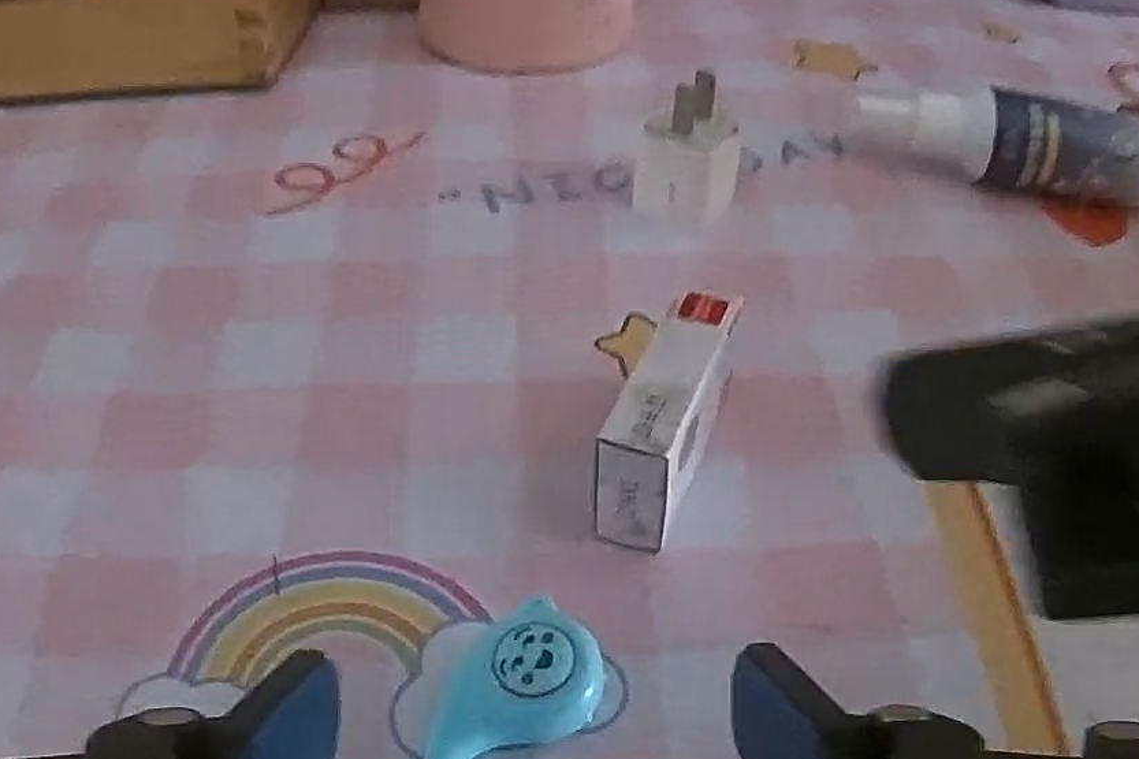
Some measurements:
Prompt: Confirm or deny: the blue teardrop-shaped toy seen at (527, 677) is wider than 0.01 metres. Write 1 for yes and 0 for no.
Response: 1

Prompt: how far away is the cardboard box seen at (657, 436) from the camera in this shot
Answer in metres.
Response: 0.200

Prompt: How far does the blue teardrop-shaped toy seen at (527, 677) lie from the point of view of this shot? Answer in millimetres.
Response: 183

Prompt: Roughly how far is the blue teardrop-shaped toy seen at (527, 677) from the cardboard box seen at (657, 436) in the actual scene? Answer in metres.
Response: 0.053

